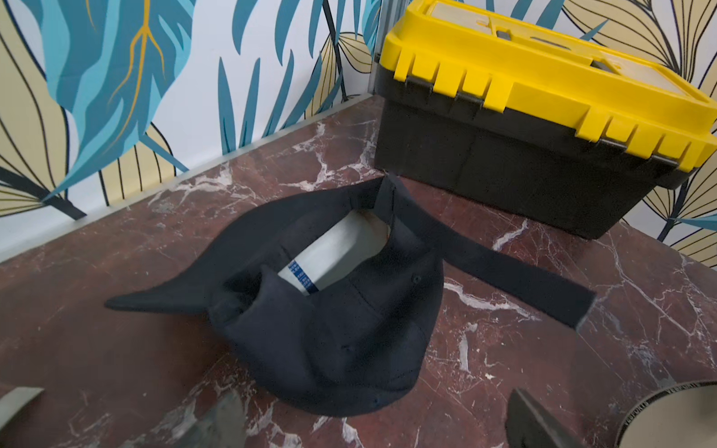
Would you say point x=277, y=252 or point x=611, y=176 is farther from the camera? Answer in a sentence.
Point x=611, y=176 is further away.
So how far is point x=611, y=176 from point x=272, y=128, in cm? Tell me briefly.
Around 45.8 centimeters, point to point.
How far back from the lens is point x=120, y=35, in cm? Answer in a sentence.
Its depth is about 28.5 centimeters.
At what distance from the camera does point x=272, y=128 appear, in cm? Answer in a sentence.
Point x=272, y=128 sits about 48.2 centimeters away.
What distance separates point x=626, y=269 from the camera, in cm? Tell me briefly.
About 37.7 centimeters.
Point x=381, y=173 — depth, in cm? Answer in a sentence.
It's 42.7 centimeters away.
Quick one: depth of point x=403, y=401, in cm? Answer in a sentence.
The camera is 23.2 centimeters from point x=403, y=401.
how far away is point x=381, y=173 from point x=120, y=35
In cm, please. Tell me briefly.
Around 29.7 centimeters, point to point.
